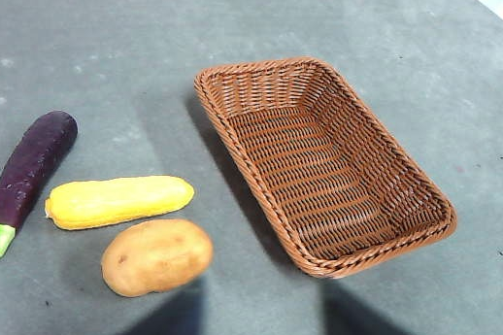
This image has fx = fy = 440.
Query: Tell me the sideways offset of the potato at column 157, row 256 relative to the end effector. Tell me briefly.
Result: Looks like 0.085 m to the left.
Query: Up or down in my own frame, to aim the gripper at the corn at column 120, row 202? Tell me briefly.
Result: Move the gripper down.
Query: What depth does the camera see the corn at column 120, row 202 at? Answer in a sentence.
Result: The camera is 0.404 m from the corn at column 120, row 202.
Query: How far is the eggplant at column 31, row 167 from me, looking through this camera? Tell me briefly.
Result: The eggplant at column 31, row 167 sits about 0.406 m away.
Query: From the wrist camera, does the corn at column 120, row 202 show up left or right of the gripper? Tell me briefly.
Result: I'd say left.
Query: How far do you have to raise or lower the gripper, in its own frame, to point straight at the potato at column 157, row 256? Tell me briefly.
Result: You'd move 0.095 m down.
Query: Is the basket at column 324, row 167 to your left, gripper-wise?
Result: No.
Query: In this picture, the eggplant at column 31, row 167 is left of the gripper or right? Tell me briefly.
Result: Confirmed: left.
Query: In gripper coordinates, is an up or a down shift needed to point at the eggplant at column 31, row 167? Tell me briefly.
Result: Shift down.
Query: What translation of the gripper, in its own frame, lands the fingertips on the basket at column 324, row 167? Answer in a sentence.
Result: The gripper should go 0.074 m to the right, 0.076 m down and 0.394 m forward.
